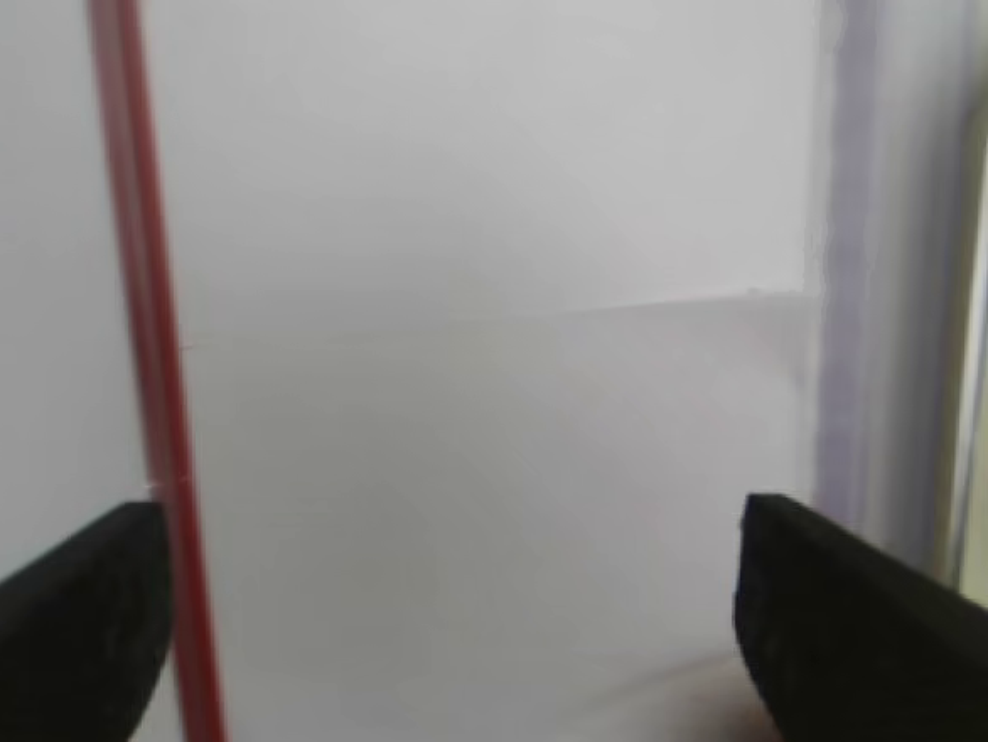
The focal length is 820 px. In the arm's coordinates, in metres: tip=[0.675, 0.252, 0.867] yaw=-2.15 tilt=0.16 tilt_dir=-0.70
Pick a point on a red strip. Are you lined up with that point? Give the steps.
Red strip: pixel (117, 26)
Going straight down, the gripper lands at: (445, 405)
Offset right in the image ≈ -0.071 m
Offset up in the image ≈ 0.088 m
Image right, in the arm's axes = (cos(yaw), sin(yaw)) = (cos(-2.15), sin(-2.15)) = (-0.547, -0.837)
Image up, in the arm's axes = (-sin(yaw), cos(yaw)) = (0.837, -0.547)
Move = offset right × image right + offset up × image up = -0.071 × (-0.547, -0.837) + 0.088 × (0.837, -0.547) = (0.112, 0.011) m
Goal = tip + move = (0.675, 0.252) + (0.112, 0.011) = (0.787, 0.263) m
Distance to move = √(0.112² + 0.011²) = 0.113 m
Lined up (within 0.02 m)? 0.113 ≥ 0.02, so no
